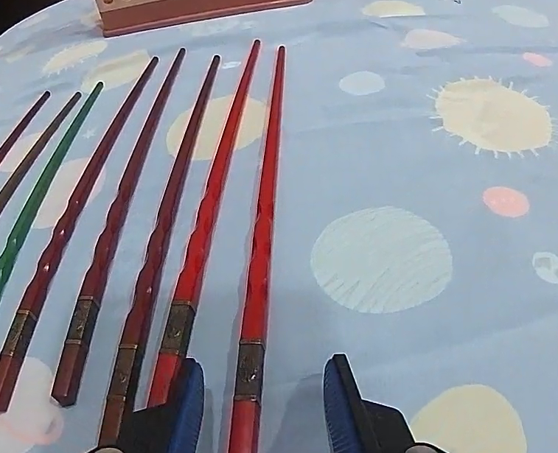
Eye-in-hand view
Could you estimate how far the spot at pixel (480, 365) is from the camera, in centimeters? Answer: Approx. 12.2 cm.
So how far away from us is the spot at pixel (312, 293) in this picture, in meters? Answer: Approx. 0.149 m.
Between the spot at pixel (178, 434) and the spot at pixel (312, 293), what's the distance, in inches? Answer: Approx. 2.9 in.
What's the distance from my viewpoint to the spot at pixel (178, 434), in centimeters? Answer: Approx. 8.5 cm.
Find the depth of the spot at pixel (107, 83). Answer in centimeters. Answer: Approx. 28.2 cm.
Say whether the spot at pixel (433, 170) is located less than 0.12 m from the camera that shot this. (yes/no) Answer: No.
